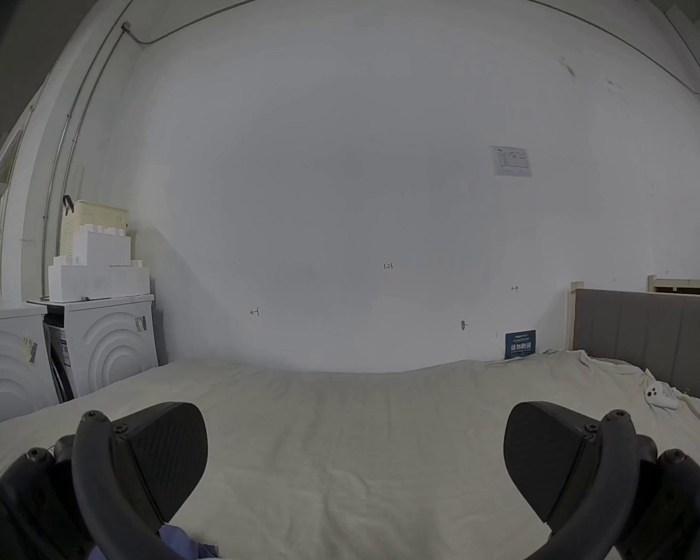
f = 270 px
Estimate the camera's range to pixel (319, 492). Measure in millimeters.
about 402 mm
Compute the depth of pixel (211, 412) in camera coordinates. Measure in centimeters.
about 68.5 cm
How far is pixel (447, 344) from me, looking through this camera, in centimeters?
about 114.1 cm
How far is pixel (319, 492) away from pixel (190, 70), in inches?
about 90.2 in
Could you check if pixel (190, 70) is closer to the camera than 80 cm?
no
